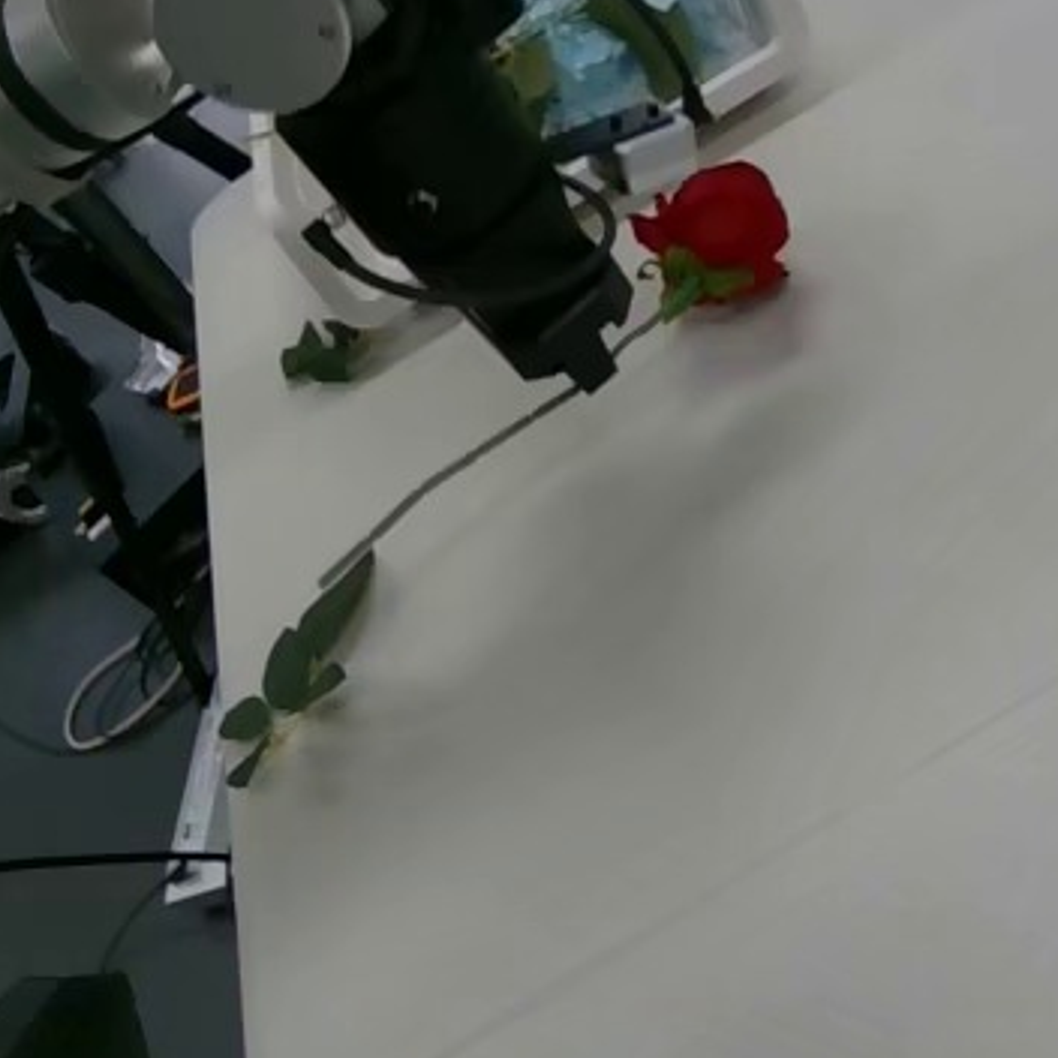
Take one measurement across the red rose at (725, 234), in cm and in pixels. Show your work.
Physical size ≈ 7.2 cm
Opposite edges: (660, 259), (784, 213)
Apparent size = √((784 - 660)² + (259 - 213)²) = 132 px
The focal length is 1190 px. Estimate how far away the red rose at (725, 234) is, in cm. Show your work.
Distance = focal length × physical size / apparent size = 1190 × 7.2 / 132 = 64.9 cm
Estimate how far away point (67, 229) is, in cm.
115.3
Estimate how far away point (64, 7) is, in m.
0.462
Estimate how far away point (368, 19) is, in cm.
41.4
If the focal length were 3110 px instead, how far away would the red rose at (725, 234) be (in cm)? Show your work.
Distance = focal length × physical size / apparent size = 3110 × 7.2 / 132 = 169.6 cm
